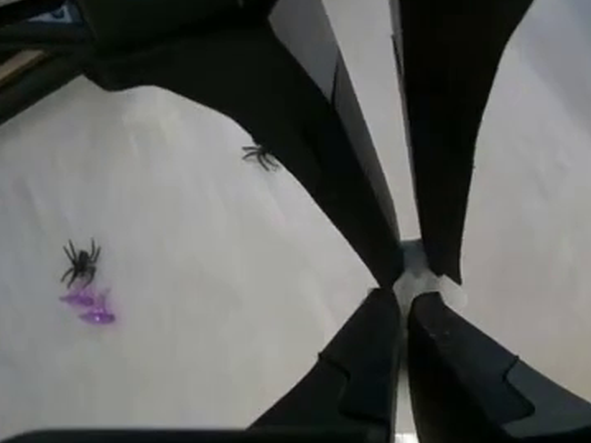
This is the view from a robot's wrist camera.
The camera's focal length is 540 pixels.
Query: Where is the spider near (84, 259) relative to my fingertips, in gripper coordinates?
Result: Left: 19.8 cm; down: 9.0 cm; forward: 23.6 cm.
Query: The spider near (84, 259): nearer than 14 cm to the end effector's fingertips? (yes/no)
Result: No.
